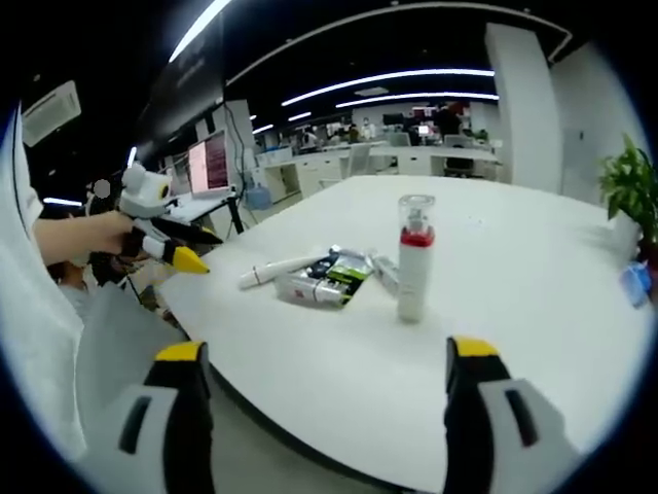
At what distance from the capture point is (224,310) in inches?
14.09

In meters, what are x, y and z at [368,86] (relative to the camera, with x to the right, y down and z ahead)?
(1.170, -4.478, 4.781)

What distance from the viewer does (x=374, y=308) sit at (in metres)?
0.308

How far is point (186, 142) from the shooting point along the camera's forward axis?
4250 mm

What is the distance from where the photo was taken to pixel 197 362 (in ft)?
0.243

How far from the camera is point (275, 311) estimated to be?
0.339 meters

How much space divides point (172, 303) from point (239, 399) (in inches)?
12.50

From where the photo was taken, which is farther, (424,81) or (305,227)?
(424,81)

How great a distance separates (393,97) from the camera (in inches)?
191.09

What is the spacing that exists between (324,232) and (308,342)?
14.18 inches

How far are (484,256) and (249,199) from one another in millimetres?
3901

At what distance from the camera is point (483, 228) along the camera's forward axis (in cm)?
44.1

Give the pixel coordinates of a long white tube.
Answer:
(273,272)

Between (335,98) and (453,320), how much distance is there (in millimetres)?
6481

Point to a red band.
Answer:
(416,237)

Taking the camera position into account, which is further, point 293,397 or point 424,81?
point 424,81

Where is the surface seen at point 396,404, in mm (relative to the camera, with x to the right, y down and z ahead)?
(72, 165, 170)

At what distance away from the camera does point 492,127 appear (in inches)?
156.77

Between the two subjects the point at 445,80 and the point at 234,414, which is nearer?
the point at 234,414
